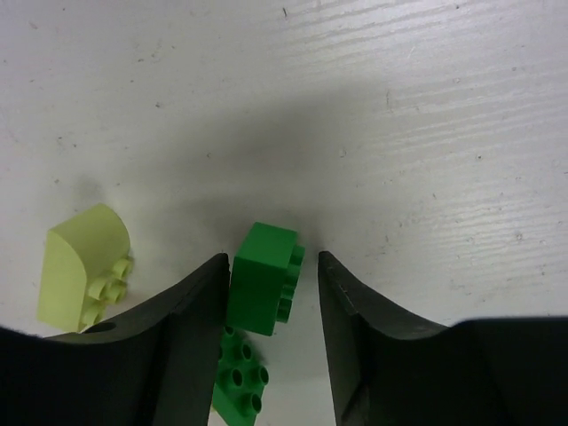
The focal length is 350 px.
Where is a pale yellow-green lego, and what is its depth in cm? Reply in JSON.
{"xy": [87, 264], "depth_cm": 13.9}
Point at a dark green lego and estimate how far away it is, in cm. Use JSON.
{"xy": [269, 257], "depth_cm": 13.0}
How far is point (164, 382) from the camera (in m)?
0.074
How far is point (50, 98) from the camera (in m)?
0.146
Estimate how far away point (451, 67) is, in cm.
11.9
